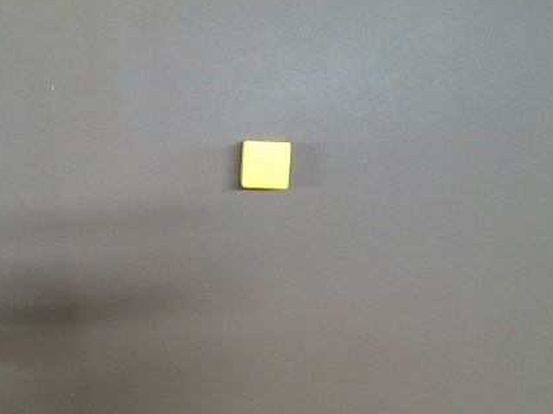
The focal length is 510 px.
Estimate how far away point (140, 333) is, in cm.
64.2
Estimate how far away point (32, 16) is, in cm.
56.1
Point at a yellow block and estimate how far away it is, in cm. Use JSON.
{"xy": [267, 159], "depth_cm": 54.9}
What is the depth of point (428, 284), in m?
0.614
